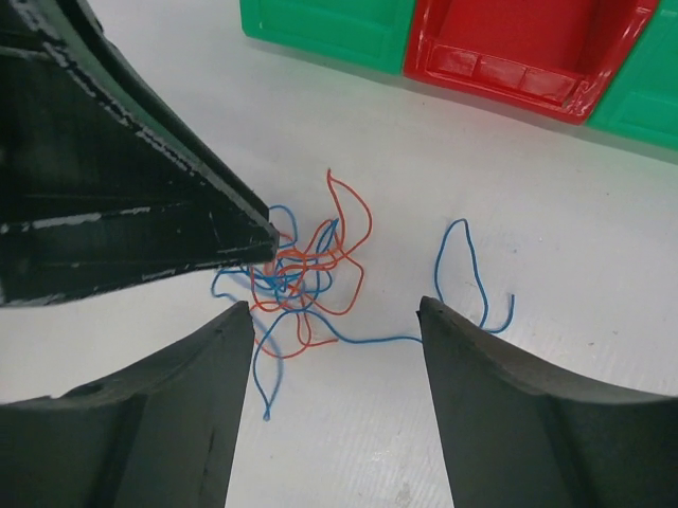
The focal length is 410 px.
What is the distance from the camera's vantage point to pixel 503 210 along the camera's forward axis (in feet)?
0.947

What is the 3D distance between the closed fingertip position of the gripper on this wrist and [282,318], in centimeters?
16.4

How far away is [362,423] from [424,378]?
0.177ft

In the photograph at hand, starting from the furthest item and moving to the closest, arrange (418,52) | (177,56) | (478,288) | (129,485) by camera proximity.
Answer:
(177,56)
(478,288)
(418,52)
(129,485)

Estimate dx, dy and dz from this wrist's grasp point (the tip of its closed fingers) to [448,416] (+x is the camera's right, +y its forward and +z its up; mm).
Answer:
(32, -34, -27)

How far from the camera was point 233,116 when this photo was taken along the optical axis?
0.326m

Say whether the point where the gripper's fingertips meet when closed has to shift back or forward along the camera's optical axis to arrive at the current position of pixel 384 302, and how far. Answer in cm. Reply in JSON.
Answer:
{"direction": "forward", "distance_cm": 14.6}

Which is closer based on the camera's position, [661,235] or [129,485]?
[129,485]

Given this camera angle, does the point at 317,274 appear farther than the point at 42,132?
Yes

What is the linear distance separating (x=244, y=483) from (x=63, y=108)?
0.283 meters

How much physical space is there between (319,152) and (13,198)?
0.230 meters

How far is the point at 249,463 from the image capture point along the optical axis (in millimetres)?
300

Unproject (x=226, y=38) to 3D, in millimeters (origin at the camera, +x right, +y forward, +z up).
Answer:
(-93, 333, 179)

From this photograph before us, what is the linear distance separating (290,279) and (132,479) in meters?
0.242

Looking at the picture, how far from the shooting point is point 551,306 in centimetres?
27.8

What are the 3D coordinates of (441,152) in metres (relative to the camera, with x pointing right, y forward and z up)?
(0.073, 0.299, 0.077)

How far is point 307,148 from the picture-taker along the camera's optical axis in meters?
0.314

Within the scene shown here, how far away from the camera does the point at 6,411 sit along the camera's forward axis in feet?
0.136

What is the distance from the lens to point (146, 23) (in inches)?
13.61

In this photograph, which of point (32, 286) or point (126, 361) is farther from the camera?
point (126, 361)

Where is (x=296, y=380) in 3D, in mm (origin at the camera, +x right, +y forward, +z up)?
(-32, 300, -88)

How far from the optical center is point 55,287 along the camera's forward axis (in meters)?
0.109

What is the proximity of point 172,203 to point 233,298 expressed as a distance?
20.0 centimetres

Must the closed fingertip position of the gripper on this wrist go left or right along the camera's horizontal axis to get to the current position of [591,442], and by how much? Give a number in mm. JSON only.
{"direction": "right", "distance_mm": 33}

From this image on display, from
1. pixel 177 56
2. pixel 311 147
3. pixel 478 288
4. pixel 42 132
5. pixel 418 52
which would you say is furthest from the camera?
pixel 177 56

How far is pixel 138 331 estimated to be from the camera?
323 millimetres

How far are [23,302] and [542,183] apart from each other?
0.294 metres
